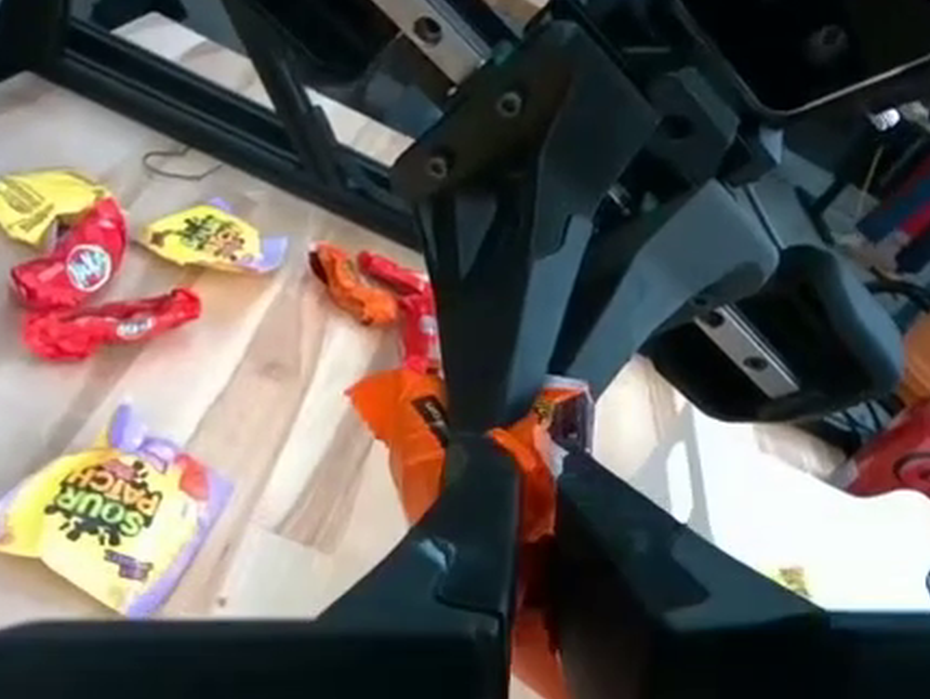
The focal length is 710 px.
Input: the yellow packet at (113, 513), width
Output: Approximately 2.7 in
Input: Find the real distance, not the image one, between the red-and-orange packet at (401, 394) and the yellow packet at (113, 513).
Output: Approximately 8.1 in
Input: Given the yellow packet at (113, 513) and the red packet at (65, 332), return the one farther from the camera.
Output: The red packet
